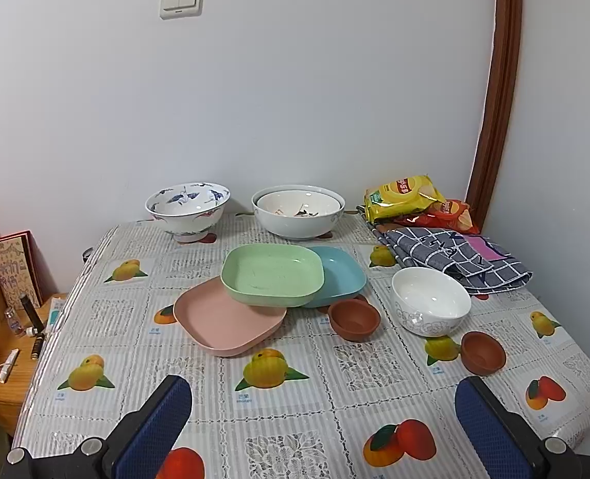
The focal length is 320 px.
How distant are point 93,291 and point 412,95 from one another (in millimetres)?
804

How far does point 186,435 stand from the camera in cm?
26.9

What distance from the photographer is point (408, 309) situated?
0.382m

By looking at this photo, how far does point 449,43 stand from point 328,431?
2.858 ft

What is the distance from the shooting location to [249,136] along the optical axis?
688 mm

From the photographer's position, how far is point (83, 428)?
0.828ft

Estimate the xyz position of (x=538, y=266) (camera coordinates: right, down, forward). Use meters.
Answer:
(0.596, 0.042, 0.612)

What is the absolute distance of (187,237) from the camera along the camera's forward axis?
621 millimetres

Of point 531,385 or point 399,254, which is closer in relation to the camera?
point 531,385

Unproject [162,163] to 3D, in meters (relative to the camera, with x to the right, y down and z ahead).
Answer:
(-0.305, -0.182, 0.678)

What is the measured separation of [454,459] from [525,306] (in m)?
0.377

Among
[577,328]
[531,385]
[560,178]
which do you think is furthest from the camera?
[560,178]

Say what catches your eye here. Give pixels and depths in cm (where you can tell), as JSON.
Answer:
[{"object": "blue plate", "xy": [343, 278], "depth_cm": 51.7}, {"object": "green plate", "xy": [272, 274], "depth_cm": 47.3}, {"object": "large white bowl", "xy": [298, 211]}, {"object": "wooden side stand", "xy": [16, 373]}, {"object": "checked cloth", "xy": [452, 260]}, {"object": "blue-patterned bowl", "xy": [187, 209]}]

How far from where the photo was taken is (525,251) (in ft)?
2.167

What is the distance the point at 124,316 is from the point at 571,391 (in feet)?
2.268

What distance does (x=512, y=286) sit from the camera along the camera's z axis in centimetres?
50.2

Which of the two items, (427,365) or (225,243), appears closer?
(427,365)

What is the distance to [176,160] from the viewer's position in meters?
0.681
